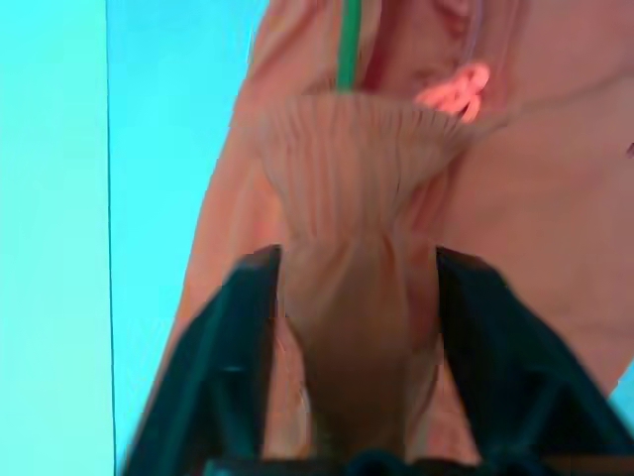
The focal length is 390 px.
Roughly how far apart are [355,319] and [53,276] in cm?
25.5

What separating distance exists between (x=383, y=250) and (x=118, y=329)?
0.209 metres

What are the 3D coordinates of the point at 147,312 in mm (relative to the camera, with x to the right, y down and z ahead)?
(-99, 43, 231)

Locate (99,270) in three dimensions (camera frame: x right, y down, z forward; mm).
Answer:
(-137, 19, 248)

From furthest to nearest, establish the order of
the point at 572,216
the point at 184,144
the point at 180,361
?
the point at 184,144 → the point at 572,216 → the point at 180,361

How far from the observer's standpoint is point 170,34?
0.292 meters

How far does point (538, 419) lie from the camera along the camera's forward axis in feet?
0.215

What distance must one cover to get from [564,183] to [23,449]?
322 mm

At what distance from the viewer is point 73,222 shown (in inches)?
10.42

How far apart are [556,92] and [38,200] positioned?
1.082ft

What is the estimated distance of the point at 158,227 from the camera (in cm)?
24.5

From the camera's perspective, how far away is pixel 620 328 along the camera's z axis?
0.516ft

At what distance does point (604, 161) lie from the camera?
0.171m

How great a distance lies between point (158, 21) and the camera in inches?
11.77

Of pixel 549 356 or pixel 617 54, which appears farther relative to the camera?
pixel 617 54

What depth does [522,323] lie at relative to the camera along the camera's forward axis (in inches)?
2.78

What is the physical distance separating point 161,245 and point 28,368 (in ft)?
0.374

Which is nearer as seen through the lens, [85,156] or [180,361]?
[180,361]

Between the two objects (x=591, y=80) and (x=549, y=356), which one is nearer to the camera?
(x=549, y=356)

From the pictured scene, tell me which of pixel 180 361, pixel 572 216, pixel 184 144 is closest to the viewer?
pixel 180 361

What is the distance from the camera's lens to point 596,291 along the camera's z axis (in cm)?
16.1

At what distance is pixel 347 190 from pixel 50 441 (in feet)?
0.818

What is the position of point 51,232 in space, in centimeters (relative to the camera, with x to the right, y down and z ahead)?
(-18.2, -0.5, 26.7)
